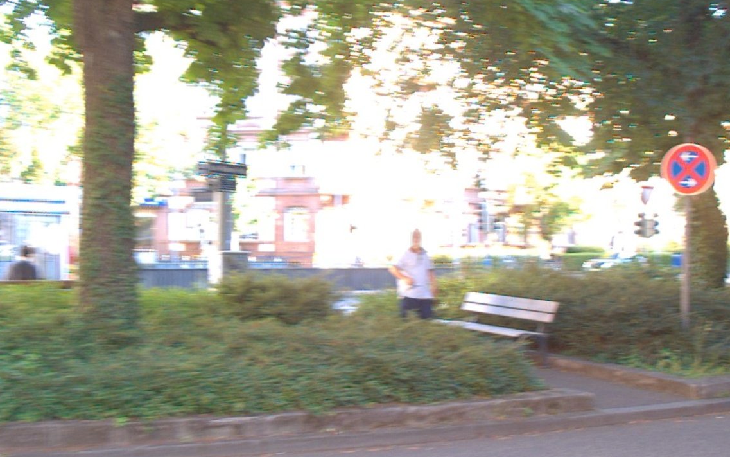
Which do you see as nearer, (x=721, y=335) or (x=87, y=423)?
(x=87, y=423)

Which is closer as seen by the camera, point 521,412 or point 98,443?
point 98,443

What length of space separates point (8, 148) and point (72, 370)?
133 feet

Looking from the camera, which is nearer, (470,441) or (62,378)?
(62,378)

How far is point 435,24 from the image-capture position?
17693 mm

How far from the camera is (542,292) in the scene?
14.6 metres

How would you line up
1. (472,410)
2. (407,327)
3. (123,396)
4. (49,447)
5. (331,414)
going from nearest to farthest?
1. (49,447)
2. (123,396)
3. (331,414)
4. (472,410)
5. (407,327)

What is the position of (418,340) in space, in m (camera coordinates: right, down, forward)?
(0.54, 1.10, 10.70)

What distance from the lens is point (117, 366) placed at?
27.5 ft

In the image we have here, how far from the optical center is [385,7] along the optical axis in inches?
800

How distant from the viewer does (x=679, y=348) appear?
12586mm

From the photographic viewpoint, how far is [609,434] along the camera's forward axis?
9.13 meters

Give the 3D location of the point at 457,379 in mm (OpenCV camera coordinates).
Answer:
(851, 1329, 9670)

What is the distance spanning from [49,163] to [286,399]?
39744 millimetres

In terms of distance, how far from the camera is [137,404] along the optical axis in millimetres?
8134

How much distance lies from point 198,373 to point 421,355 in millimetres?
2248

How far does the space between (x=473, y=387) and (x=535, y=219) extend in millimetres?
62754

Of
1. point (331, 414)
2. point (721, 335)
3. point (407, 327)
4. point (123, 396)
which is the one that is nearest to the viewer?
point (123, 396)

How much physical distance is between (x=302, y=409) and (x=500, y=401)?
6.52 ft

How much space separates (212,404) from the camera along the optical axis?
27.6 ft

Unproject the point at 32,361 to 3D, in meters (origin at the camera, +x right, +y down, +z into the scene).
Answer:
(-2.59, 0.99, 7.90)

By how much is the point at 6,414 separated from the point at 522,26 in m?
7.72

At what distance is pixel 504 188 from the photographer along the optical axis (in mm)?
74277
